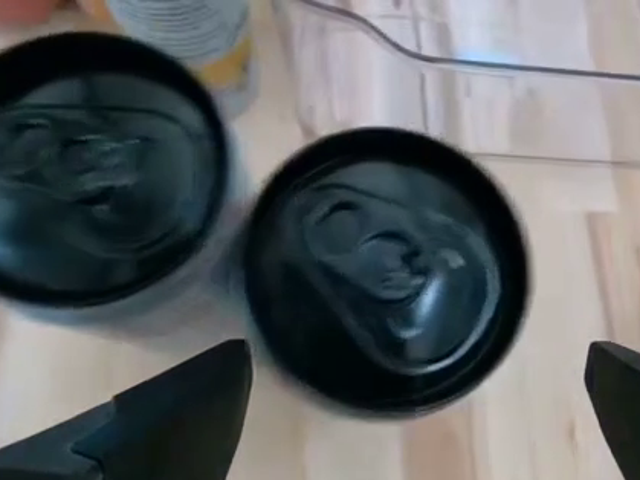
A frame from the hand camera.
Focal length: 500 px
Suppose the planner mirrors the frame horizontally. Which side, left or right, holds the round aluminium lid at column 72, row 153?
Right
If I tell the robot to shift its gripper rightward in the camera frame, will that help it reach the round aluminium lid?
No
